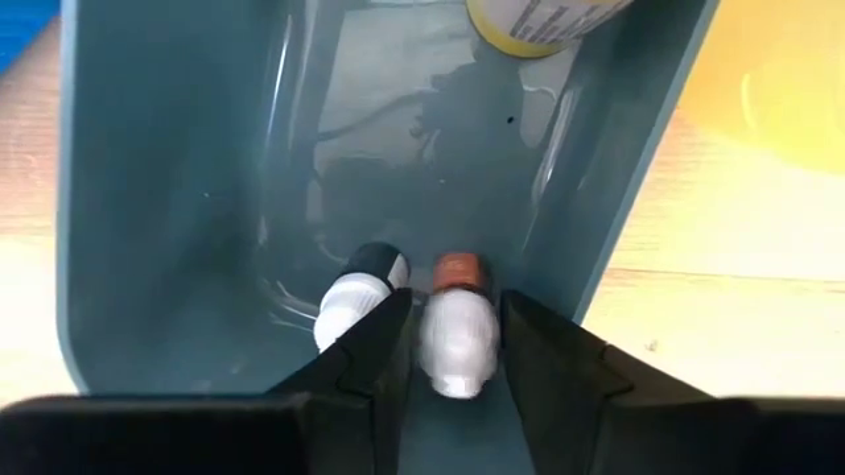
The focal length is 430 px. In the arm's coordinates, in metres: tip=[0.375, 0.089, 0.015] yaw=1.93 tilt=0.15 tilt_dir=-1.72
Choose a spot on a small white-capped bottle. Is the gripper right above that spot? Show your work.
Small white-capped bottle: pixel (460, 337)
Going straight down, the gripper lands at: (462, 309)
Gap right in the picture ≈ 0.000 m
Gap up in the picture ≈ 0.002 m
Picture right, in the arm's axes = (cos(yaw), sin(yaw)) = (cos(1.93), sin(1.93)) = (-0.352, 0.936)
Picture up, in the arm's axes = (-sin(yaw), cos(yaw)) = (-0.936, -0.352)
Move = gap right × picture right + gap up × picture up = 0.000 × (-0.352, 0.936) + 0.002 × (-0.936, -0.352) = (-0.002, -0.001) m
Target = tip + move = (0.375, 0.089) + (-0.002, -0.001) = (0.373, 0.088) m
Distance to move = √((-0.002)² + (-0.001)²) = 0.002 m
Lined up (within 0.02 m)? 0.002 < 0.02, so yes
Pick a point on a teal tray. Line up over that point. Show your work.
Teal tray: pixel (160, 197)
Going straight down, the gripper lands at: (462, 309)
Gap right in the picture ≈ -0.069 m
Gap up in the picture ≈ 0.030 m
Picture right, in the arm's axes = (cos(yaw), sin(yaw)) = (cos(1.93), sin(1.93)) = (-0.352, 0.936)
Picture up, in the arm's axes = (-sin(yaw), cos(yaw)) = (-0.936, -0.352)
Move = gap right × picture right + gap up × picture up = -0.069 × (-0.352, 0.936) + 0.030 × (-0.936, -0.352) = (-0.004, -0.075) m
Target = tip + move = (0.375, 0.089) + (-0.004, -0.075) = (0.371, 0.014) m
Distance to move = √((-0.004)² + (-0.075)²) = 0.075 m
Lined up already (within 0.02 m)? 0.075 ≥ 0.02, so no
